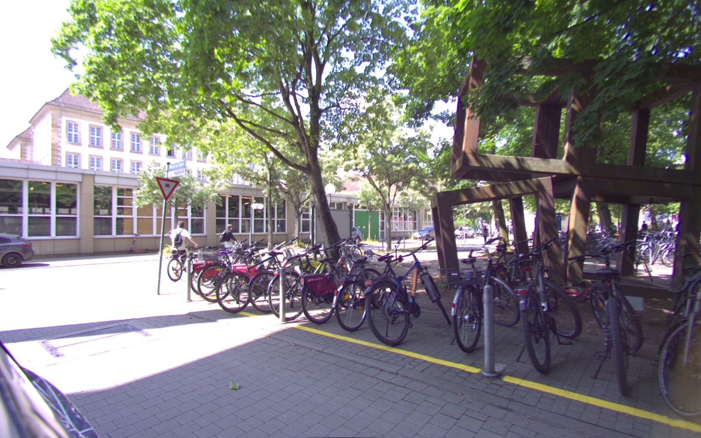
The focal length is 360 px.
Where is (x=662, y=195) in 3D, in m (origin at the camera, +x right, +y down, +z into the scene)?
(5.87, -0.40, 6.73)

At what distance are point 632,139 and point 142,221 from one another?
25018mm

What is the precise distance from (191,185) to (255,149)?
980 centimetres

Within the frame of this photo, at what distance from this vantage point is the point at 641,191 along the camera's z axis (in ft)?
22.3

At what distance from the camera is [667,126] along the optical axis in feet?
77.5

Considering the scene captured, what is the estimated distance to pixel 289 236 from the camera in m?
32.2

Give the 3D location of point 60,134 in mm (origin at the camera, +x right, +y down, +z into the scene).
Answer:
(-40486, -11576, 51743)

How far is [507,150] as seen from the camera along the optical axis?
1249 cm

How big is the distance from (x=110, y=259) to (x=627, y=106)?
2375cm

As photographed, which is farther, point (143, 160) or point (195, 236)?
point (143, 160)

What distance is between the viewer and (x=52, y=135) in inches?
2011

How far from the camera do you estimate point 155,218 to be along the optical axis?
24217mm

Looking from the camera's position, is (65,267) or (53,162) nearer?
(65,267)

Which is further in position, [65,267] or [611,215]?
[611,215]

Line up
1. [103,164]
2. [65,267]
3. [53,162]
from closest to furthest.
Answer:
1. [65,267]
2. [53,162]
3. [103,164]

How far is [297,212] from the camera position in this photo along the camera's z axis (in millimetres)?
28626

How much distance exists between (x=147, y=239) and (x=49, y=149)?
41.4 meters

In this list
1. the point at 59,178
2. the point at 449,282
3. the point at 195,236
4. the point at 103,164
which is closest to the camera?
the point at 449,282

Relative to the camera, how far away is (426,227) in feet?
170

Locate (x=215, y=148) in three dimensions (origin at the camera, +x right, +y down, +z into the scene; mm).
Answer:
(-4706, -2461, 13287)

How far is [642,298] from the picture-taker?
6750 millimetres

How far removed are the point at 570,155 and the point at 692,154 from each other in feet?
7.11

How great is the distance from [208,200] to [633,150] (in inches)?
802
